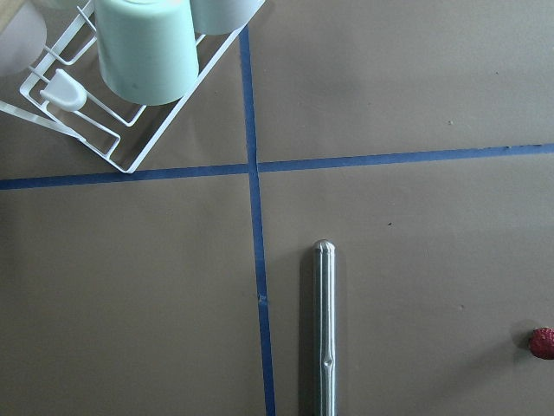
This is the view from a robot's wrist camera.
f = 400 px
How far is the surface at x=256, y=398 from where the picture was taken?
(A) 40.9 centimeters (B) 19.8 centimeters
(A) 40.9 centimeters
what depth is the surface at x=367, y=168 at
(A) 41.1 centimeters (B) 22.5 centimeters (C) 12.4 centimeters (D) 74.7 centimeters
(A) 41.1 centimeters
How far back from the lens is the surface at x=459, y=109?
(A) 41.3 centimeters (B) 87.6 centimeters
(A) 41.3 centimeters
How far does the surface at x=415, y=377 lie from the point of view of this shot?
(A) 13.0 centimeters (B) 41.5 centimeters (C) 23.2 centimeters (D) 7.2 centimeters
(B) 41.5 centimeters
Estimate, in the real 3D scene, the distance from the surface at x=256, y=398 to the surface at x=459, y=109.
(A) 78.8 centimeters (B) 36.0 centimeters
(B) 36.0 centimeters
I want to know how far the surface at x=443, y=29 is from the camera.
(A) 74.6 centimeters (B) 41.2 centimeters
(B) 41.2 centimeters
